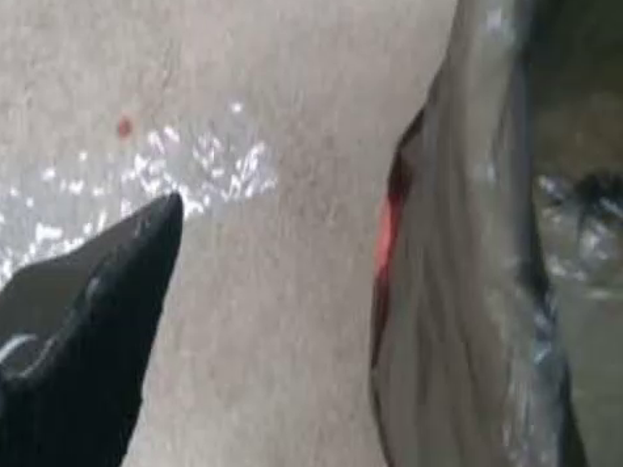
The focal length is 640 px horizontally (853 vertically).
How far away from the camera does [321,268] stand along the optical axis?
0.338 metres

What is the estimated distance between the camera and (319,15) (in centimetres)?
38.0

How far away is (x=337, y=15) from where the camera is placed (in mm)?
381

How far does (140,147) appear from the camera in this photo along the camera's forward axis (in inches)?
13.66

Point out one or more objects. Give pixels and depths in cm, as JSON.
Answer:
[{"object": "trash can", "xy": [489, 291], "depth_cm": 10.6}]

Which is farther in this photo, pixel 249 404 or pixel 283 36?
pixel 283 36

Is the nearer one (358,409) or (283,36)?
(358,409)

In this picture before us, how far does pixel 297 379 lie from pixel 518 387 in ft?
0.747

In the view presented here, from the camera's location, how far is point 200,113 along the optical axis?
1.162 ft

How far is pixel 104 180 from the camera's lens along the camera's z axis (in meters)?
0.341

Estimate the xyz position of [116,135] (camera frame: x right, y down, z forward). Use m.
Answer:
(-0.102, -0.039, 0.347)

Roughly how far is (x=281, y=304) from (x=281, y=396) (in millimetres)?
35

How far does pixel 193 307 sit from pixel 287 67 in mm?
116

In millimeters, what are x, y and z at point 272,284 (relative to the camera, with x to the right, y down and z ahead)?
(-19, 19, 333)

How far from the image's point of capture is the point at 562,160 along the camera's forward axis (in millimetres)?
352

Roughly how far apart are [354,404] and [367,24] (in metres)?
0.170

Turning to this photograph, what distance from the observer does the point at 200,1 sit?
0.372 metres
